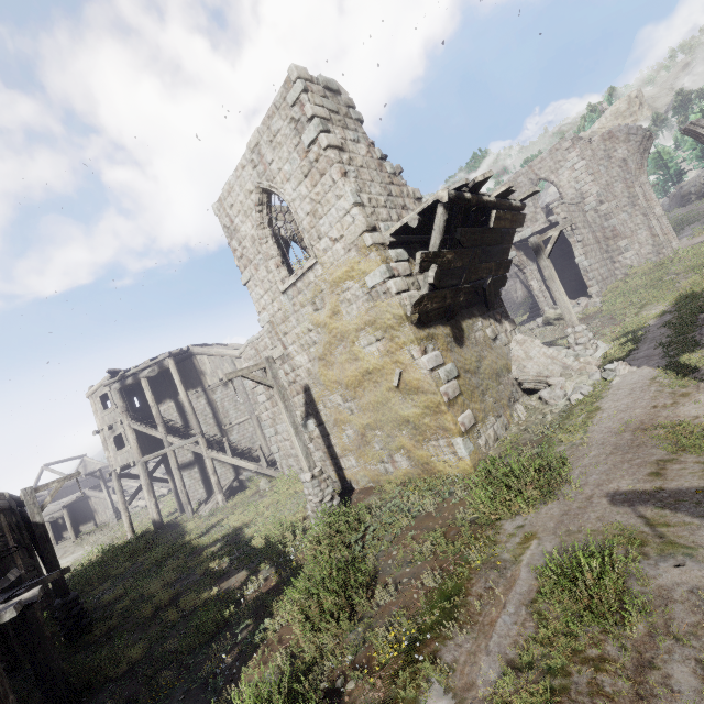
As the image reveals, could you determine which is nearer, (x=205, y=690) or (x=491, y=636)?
(x=491, y=636)

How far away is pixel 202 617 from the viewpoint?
762 centimetres

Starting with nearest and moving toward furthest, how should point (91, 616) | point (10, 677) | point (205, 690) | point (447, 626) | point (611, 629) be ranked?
point (611, 629), point (447, 626), point (205, 690), point (10, 677), point (91, 616)

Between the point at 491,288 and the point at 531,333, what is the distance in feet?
44.3

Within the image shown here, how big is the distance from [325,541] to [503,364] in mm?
7355

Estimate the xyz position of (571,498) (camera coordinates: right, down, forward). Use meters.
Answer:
(3.56, 2.38, 5.70)

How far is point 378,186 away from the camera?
9.93 metres

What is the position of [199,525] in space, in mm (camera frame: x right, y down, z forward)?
(-8034, 9136, 18562)

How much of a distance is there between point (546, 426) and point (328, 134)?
9.40 metres

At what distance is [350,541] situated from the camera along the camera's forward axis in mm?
8484

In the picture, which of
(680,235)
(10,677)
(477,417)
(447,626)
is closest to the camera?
(447,626)

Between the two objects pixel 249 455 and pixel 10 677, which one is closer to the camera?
pixel 10 677

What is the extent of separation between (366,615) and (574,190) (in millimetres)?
29700

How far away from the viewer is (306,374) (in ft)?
39.2

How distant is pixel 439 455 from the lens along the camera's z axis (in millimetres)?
8961

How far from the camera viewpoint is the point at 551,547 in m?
4.92

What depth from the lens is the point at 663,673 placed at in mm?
3006

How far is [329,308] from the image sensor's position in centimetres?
1038

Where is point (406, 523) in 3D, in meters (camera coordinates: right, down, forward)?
(1.19, 3.73, 7.67)

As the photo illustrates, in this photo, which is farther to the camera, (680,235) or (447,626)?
(680,235)

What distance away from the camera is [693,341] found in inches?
370

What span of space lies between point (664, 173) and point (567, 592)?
99790 mm

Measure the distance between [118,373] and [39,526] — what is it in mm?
13108
